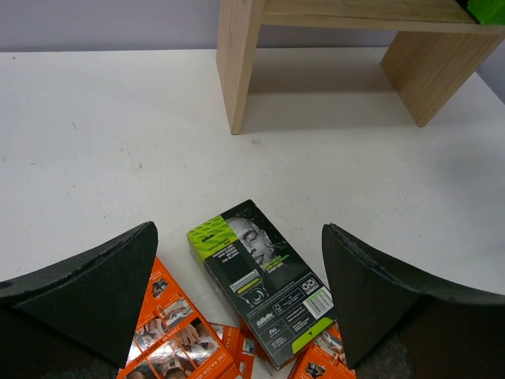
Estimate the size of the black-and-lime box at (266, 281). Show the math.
True span: about 17.6 cm
Endpoints: (218, 215), (310, 341)
Span in pixels = sqrt((310 - 218)^2 + (341 - 215)^2) = 156 px
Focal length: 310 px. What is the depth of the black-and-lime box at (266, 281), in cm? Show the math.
Depth = focal length * true span / span in pixels = 310 * 17.6 / 156 = 35.0 cm
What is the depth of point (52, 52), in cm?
57.0
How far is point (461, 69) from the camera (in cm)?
52.2
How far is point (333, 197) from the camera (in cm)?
50.2
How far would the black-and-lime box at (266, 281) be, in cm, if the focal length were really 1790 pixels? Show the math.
Depth = focal length * true span / span in pixels = 1790 * 17.6 / 156 = 201.9 cm
